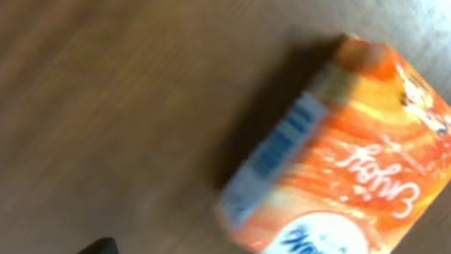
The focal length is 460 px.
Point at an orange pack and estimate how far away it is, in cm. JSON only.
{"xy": [341, 179], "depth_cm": 13.5}
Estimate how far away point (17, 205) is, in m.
0.134
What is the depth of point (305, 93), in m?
0.151
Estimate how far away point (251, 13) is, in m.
0.143
